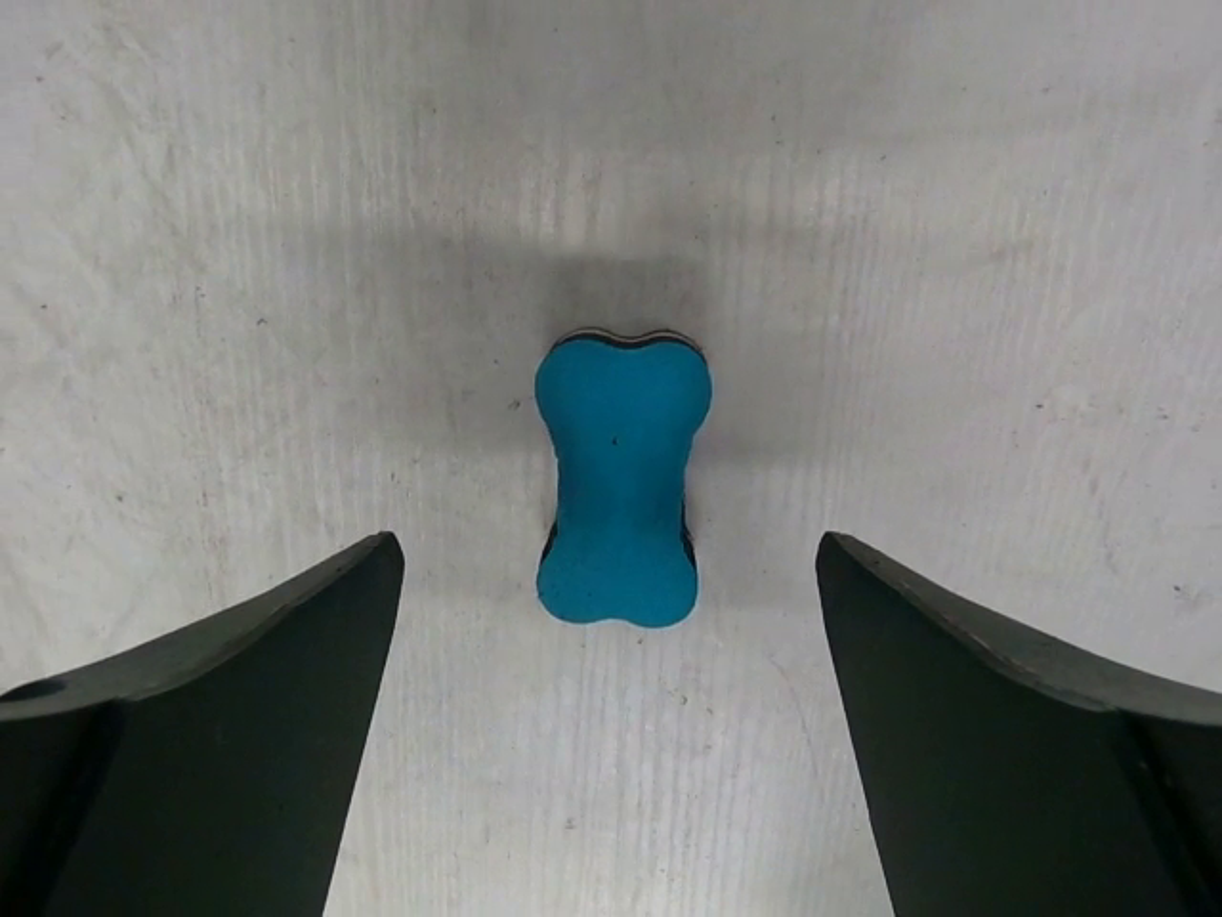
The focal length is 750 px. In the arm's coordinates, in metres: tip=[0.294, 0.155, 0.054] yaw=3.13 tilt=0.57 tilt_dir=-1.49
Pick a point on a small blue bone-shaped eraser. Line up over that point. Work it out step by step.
Small blue bone-shaped eraser: at (621, 402)
Where the gripper would land: (613, 510)
Gap right in the picture ≈ 0.002 m
Gap up in the picture ≈ 0.026 m
Picture right, in the arm's axes = (cos(yaw), sin(yaw)) = (cos(3.13), sin(3.13)) = (-1.000, 0.012)
Picture up, in the arm's axes = (-sin(yaw), cos(yaw)) = (-0.012, -1.000)
Move = gap right × picture right + gap up × picture up = 0.002 × (-1.000, 0.012) + 0.026 × (-0.012, -1.000) = (-0.002, -0.026) m
Goal = tip + move = (0.294, 0.155) + (-0.002, -0.026) = (0.292, 0.129) m
Distance to move = √((-0.002)² + (-0.026)²) = 0.026 m
Already lined up (within 0.02 m)? 0.026 ≥ 0.02, so no
